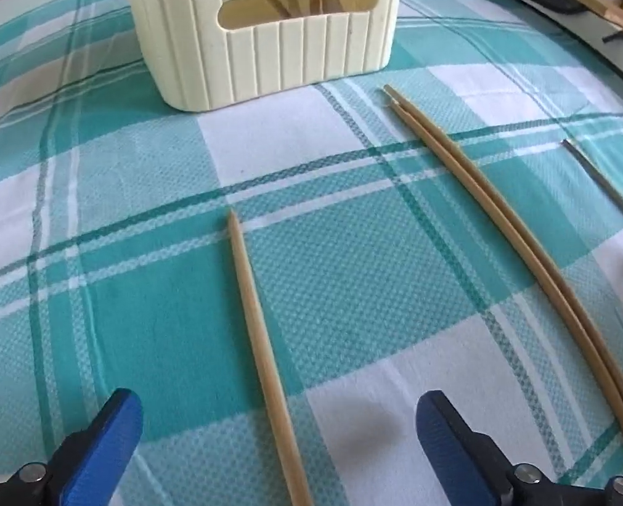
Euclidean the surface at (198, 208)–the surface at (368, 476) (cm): 12.9
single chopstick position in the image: (272, 387)
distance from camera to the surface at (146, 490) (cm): 9.9
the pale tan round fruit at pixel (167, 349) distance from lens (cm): Not in view
